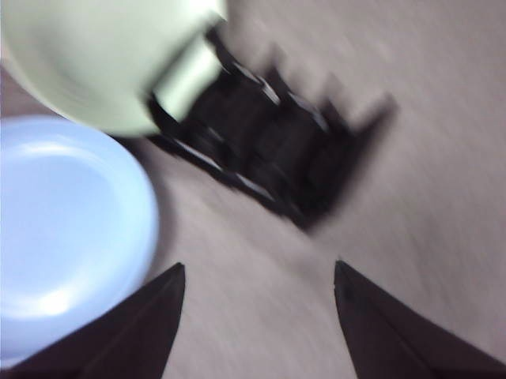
Q1. Where in the image do you see the blue plate, and how far from the camera (in inches)? Don't guess: give "missing" if it isn't shown.
A1. x=64, y=229, 12.0 inches

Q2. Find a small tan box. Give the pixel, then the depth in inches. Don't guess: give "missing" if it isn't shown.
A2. missing

